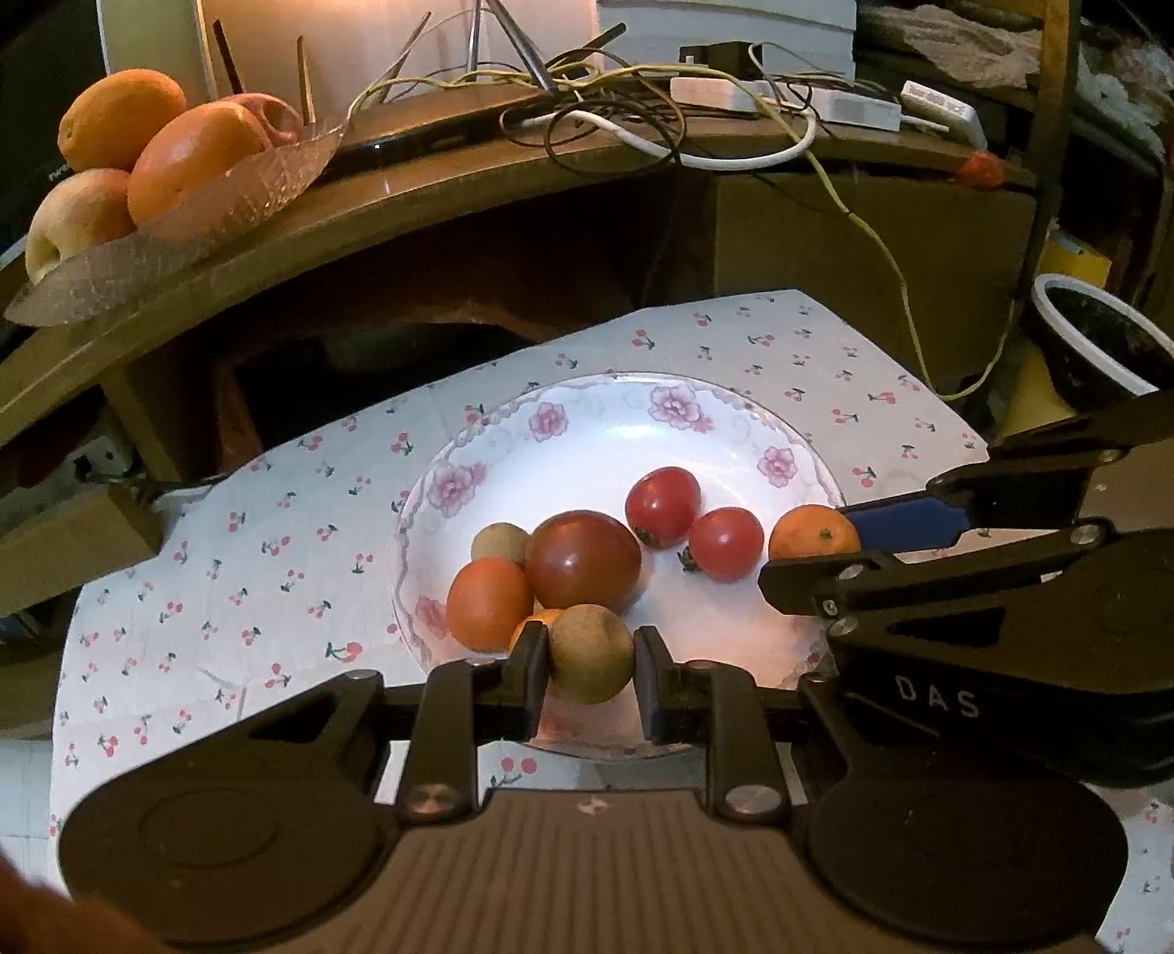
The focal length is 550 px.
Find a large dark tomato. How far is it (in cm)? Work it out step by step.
Location: (582, 561)
Edges: (525, 556), (642, 563)
Size in the image = sqrt((642 - 525)^2 + (563 - 556)^2) = 117 px
True size: about 4.3 cm
Distance from the camera = focal length * true size / size in the image = 550 * 4.3 / 117 = 20.2 cm
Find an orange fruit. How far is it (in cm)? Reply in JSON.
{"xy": [489, 603], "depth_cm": 18.6}
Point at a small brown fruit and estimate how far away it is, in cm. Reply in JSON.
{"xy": [591, 652], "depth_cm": 14.3}
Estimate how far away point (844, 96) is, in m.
0.380
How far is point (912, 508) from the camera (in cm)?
14.9
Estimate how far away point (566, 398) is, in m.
0.268
